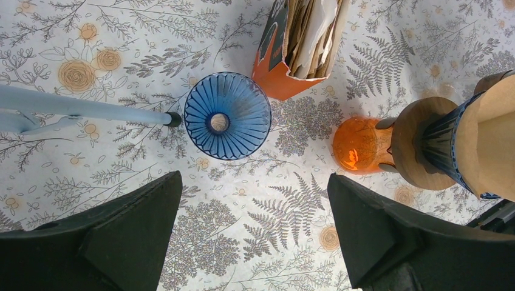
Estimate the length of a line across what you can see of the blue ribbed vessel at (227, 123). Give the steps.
Real size ≈ 9.5 cm
Opposite edges: (227, 72), (227, 159)
Apparent size = 159 - 72 = 87 px
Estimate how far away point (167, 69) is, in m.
0.341
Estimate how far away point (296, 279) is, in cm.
38.7
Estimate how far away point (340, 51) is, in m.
0.406
